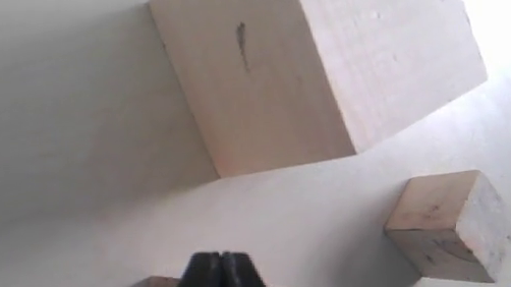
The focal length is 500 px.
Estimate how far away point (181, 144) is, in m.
0.204
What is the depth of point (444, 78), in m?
0.172
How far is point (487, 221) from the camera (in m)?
0.240
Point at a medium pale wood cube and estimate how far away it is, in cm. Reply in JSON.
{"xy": [451, 224], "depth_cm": 23.0}
